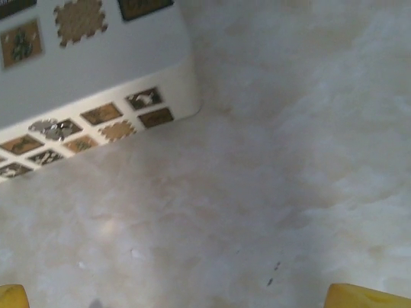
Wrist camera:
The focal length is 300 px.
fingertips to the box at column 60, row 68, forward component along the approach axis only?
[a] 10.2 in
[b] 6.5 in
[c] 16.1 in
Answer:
b
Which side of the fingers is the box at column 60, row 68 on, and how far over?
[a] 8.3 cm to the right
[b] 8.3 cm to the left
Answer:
b
